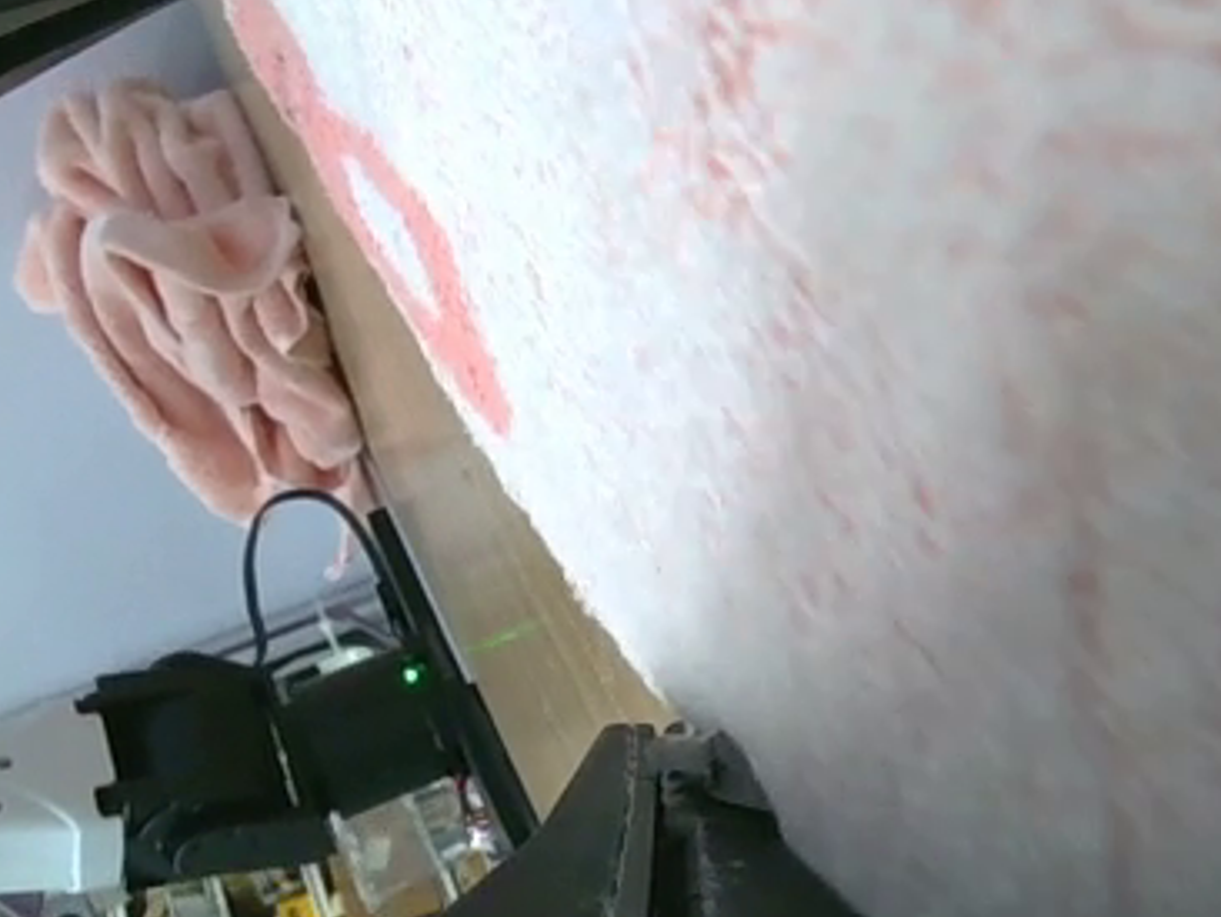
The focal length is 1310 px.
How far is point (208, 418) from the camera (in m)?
0.632
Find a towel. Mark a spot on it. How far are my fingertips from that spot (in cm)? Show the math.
Where the fingertips would meet: at (660, 750), depth ≈ 14.9 cm
Towel: at (165, 245), depth ≈ 47.3 cm
Ahead = object depth - fingertip depth = 47.3 - 14.9 = 32.4 cm
Right of the fingertips ≈ -18.6 cm
Down from the fingertips ≈ -14.4 cm
Straight-line distance = √(ahead² + right² + down²) = √(32.4² + (-18.6)² + (-14.4)²) = 40.0 cm
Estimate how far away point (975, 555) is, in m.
0.071
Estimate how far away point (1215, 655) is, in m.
0.057
